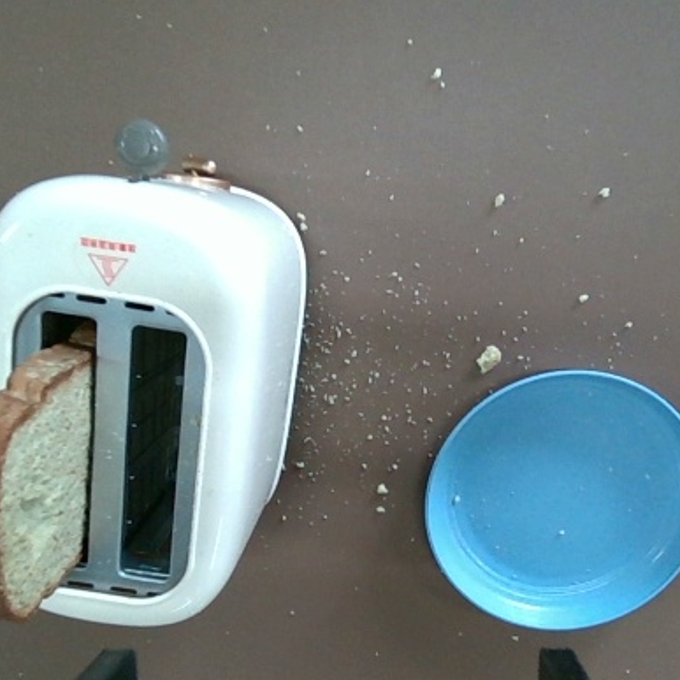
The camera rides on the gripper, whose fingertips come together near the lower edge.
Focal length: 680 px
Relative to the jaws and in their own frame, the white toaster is 7.8 centimeters left, 11.2 centimeters up and 13.9 centimeters forward.
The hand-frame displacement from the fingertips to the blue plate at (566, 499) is 14.3 centimeters right, 3.5 centimeters down and 32.8 centimeters forward.
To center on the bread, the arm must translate left.
